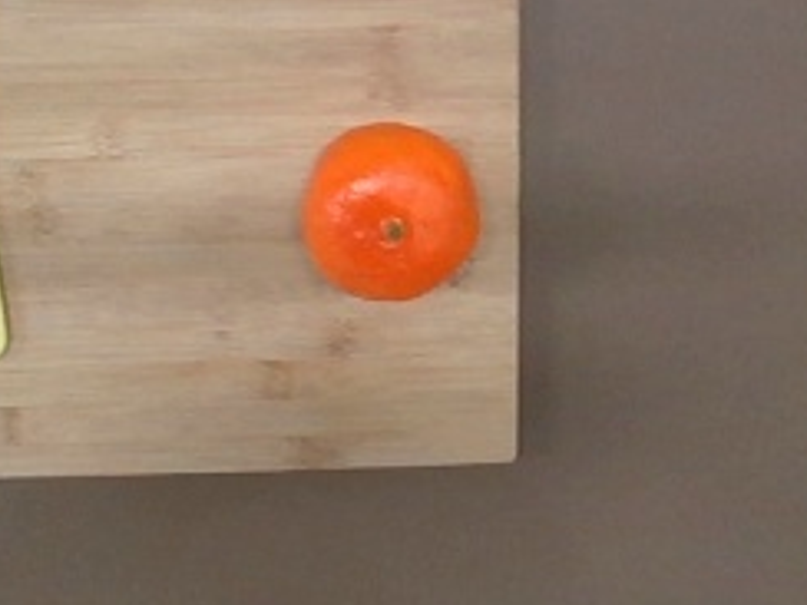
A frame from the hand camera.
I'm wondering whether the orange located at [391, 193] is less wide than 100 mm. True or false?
True.
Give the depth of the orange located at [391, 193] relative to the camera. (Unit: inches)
20.0
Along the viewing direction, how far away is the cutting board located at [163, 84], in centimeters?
54.9
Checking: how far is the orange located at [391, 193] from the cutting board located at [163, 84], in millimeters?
118
